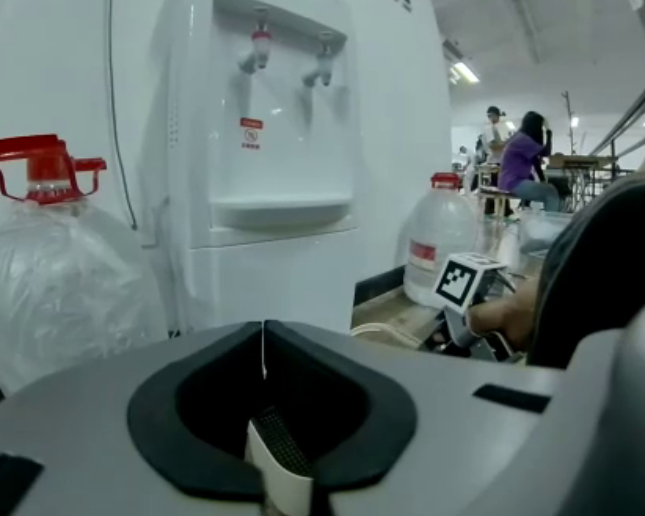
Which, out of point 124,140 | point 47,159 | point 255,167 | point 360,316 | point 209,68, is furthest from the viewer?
point 360,316

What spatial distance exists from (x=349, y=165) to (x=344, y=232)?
115mm

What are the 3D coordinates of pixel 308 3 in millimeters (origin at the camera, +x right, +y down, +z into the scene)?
(4, -387, 243)

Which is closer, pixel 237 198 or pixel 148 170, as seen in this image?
pixel 237 198

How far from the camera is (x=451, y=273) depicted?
347 mm

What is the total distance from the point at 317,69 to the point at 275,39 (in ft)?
0.264

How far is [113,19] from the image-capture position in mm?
208

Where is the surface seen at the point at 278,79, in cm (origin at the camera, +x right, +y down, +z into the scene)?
(-5.3, -26.1, 28.1)

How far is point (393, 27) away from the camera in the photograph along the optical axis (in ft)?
2.516

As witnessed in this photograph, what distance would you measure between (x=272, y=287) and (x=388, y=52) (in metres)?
1.044

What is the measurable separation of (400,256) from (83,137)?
45.96 inches

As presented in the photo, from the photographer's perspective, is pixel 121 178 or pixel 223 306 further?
pixel 121 178

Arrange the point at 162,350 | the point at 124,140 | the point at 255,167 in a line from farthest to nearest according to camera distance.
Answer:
the point at 124,140
the point at 255,167
the point at 162,350

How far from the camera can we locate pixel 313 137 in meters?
0.345

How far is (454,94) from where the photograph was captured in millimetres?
4731

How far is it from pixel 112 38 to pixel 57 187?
0.417m

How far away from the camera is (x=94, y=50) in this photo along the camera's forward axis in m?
0.215

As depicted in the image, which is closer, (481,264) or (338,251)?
(481,264)

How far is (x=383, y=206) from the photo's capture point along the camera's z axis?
91.5 cm

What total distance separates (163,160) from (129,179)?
3.34 inches

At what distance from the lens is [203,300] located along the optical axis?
273 mm

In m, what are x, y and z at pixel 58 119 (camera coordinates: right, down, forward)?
(-0.493, -0.248, 0.222)

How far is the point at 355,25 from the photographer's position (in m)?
0.631
